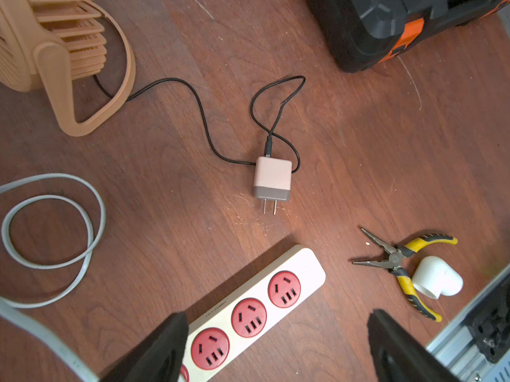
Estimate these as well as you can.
Quick one: gripper-relative move to the orange desk fan, all three components? Use centimetres. Answer in a sentence. -> Along the gripper's own axes, the orange desk fan is offset from the fingertips by 16.0cm left, 11.2cm up and 11.1cm forward.
